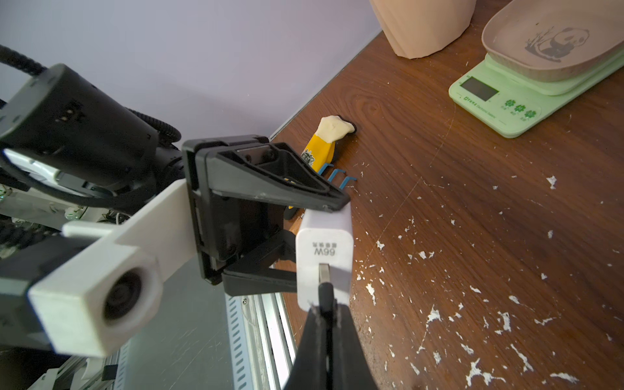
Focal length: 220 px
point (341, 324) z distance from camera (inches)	3.2
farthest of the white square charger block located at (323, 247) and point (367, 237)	point (367, 237)
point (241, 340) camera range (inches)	15.5
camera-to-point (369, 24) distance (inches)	23.5
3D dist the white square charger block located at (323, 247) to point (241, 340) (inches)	15.3
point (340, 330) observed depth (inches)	3.0
